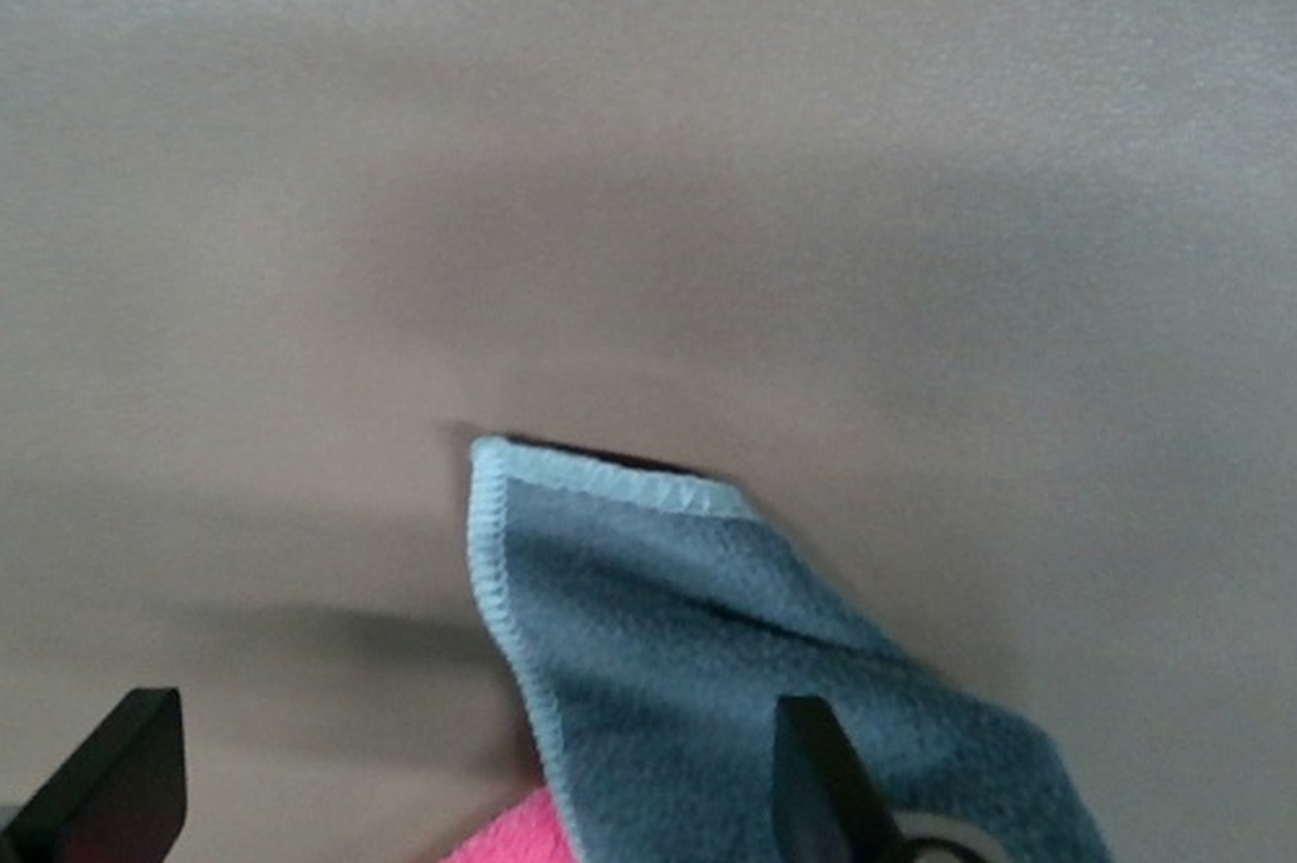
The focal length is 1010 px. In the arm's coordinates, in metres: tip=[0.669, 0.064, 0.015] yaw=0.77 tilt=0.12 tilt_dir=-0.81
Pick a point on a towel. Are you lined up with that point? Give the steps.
Towel: pixel (648, 609)
Spot straight below the gripper: (494, 658)
Offset right in the image ≈ 0.027 m
Offset up in the image ≈ 0.012 m
Image right, in the arm's axes = (cos(yaw), sin(yaw)) = (cos(0.77), sin(0.77)) = (0.718, 0.696)
Image up, in the arm's axes = (-sin(yaw), cos(yaw)) = (-0.696, 0.718)
Move = offset right · image right + offset up · image up = 0.027 · (0.718, 0.696) + 0.012 · (-0.696, 0.718) = (0.011, 0.027) m
New position = tip + move = (0.669, 0.064) + (0.011, 0.027) = (0.680, 0.091) m
Length of the move = √(0.011² + 0.027²) = 0.029 m
Lined up (within 0.02 m)? 0.029 ≥ 0.02, so no
